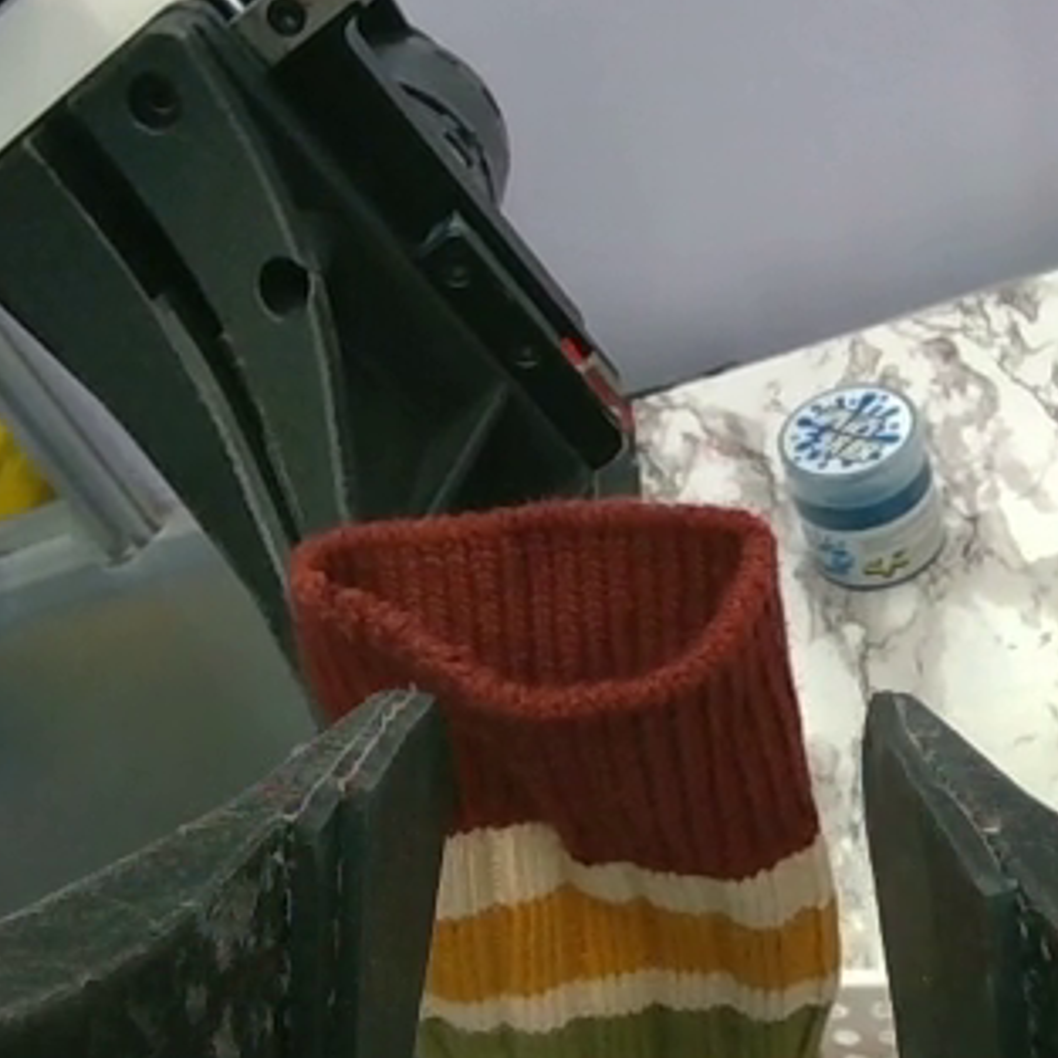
Query: What is the real-world size of the small blue-lidded jar at <860, 471> at its longest?
1) 9 cm
2) 18 cm
Result: 1) 9 cm
Query: Estimate the real-world distance between the sock at <633, 978> and the small blue-lidded jar at <860, 471>.
1) 167 cm
2) 66 cm
3) 41 cm
4) 105 cm
Result: 3) 41 cm
Query: the small blue-lidded jar at <860, 471> how wide
1) 3 cm
2) 9 cm
3) 4 cm
4) 6 cm
Result: 4) 6 cm
Query: What's the distance from my viewpoint to the sock at <633, 978>?
1) 17 cm
2) 35 cm
Result: 1) 17 cm
